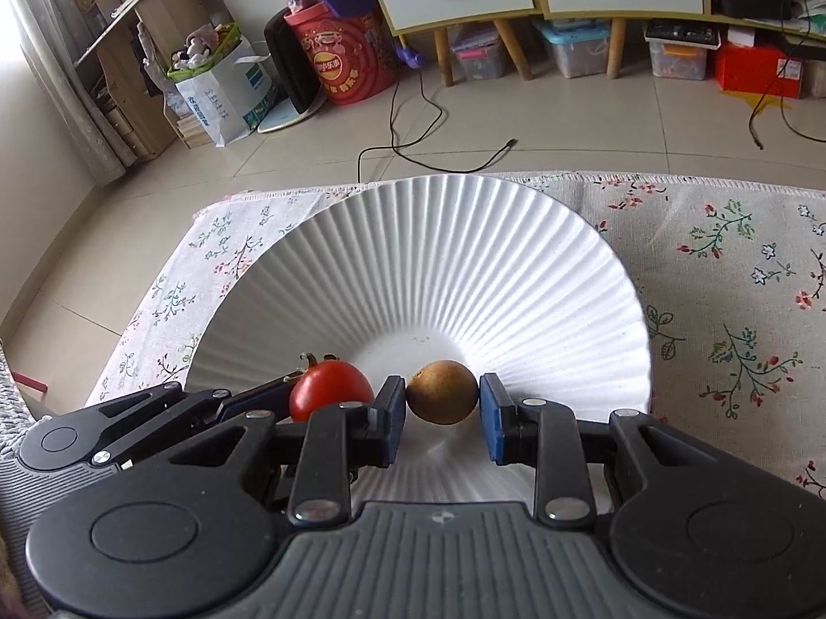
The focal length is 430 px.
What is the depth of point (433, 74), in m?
1.109
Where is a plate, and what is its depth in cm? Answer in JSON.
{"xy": [446, 253], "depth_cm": 20.6}
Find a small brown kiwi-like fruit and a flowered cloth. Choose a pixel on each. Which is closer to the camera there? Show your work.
Small brown kiwi-like fruit: at (443, 390), depth ≈ 13.1 cm
Flowered cloth: at (776, 312), depth ≈ 15.6 cm
Comparison: 13.1 < 15.6
Answer: small brown kiwi-like fruit
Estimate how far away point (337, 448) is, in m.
0.075
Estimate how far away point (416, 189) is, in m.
0.217
